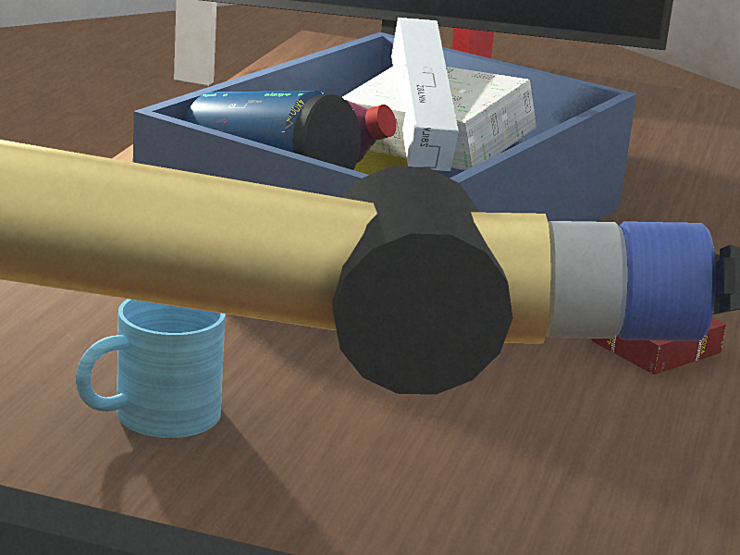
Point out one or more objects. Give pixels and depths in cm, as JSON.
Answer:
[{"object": "box", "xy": [425, 94], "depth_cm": 144.4}]

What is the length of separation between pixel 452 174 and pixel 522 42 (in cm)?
348.9

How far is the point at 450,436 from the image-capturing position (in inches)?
44.09

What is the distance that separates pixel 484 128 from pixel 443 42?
3.570 meters

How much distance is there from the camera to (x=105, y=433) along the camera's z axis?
1.086 metres

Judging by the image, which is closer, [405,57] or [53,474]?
[53,474]

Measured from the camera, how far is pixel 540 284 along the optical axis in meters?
0.809

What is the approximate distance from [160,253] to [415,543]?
0.305 metres

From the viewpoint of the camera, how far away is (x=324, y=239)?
31.49 inches

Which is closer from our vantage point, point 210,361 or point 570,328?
point 570,328

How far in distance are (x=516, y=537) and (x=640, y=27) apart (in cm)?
88.0

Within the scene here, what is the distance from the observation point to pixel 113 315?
1259mm

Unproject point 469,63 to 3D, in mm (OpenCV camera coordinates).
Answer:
(103, -221, 1616)

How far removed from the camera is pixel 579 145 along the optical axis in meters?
1.449

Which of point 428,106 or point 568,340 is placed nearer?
point 568,340

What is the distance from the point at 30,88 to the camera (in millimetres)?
4177

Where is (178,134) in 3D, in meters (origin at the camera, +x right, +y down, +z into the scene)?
(-0.164, -0.123, 1.342)

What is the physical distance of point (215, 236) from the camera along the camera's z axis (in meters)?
0.786
